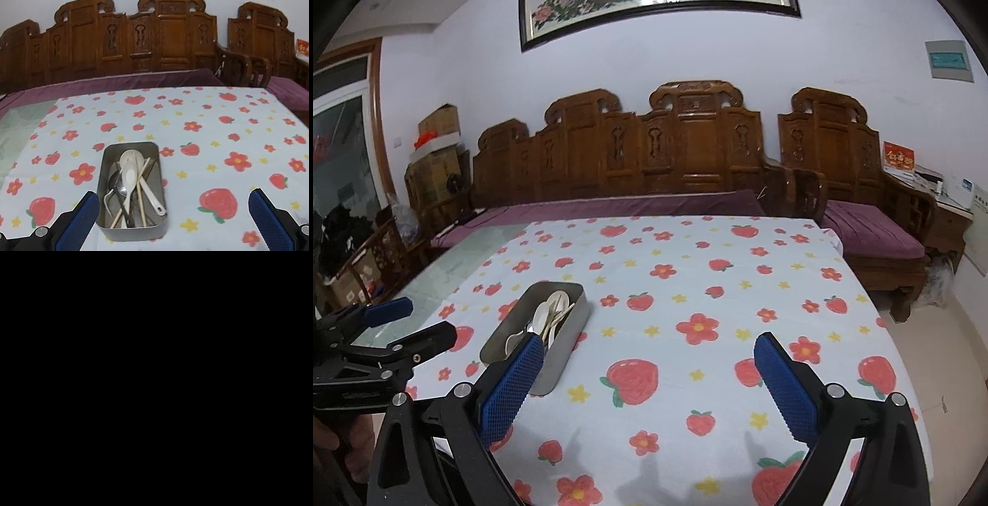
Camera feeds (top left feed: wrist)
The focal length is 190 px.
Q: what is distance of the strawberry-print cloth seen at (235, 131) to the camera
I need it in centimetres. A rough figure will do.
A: 53 centimetres
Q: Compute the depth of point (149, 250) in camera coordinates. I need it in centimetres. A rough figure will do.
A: 26 centimetres
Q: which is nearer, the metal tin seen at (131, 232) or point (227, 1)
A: the metal tin seen at (131, 232)
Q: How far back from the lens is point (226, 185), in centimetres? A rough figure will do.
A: 36 centimetres
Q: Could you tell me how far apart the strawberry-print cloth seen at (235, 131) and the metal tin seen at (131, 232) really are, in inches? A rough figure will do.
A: 17 inches
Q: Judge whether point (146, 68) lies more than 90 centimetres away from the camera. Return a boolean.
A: true
